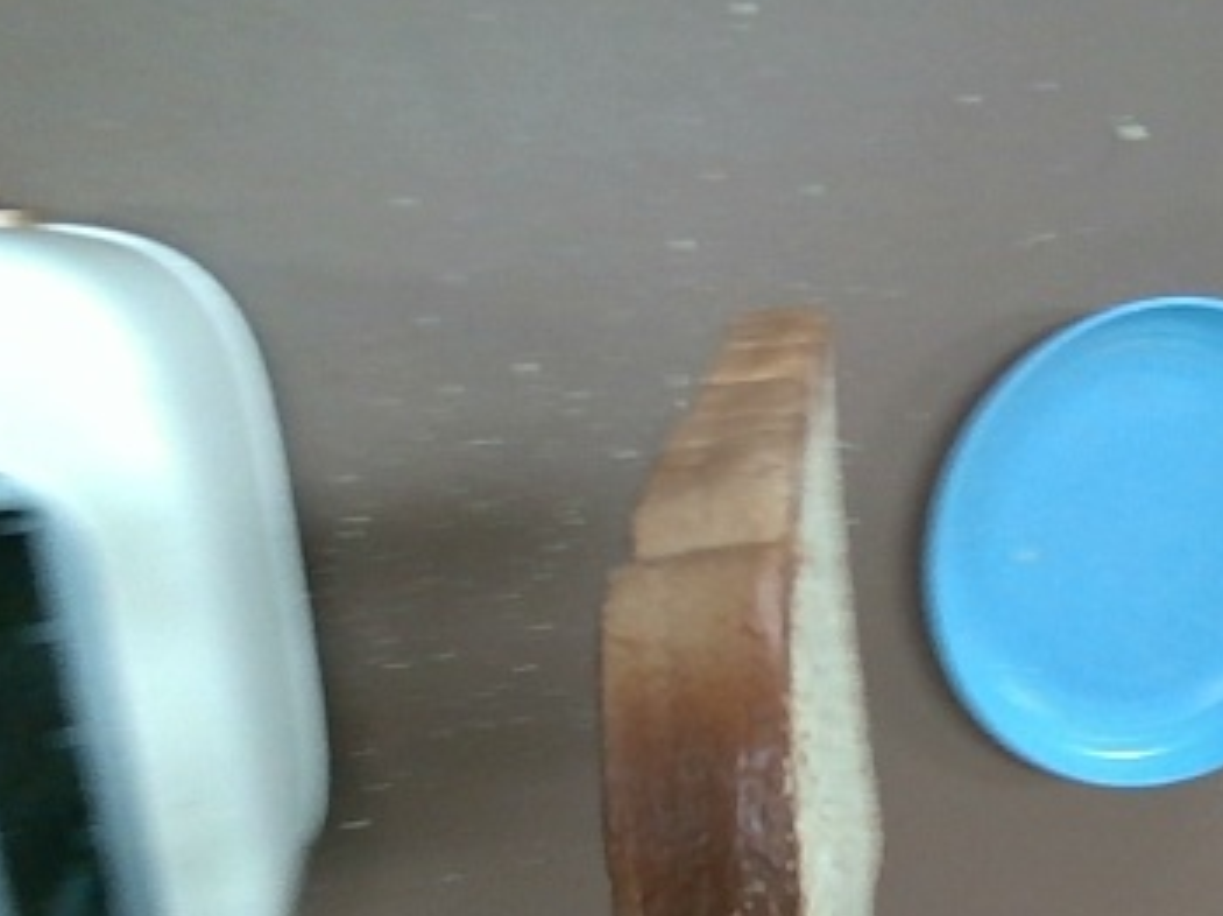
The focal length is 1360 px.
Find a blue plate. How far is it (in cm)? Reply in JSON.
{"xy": [1158, 519], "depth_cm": 54.9}
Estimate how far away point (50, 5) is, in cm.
40.9
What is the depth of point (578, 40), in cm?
45.3
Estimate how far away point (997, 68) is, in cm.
49.5
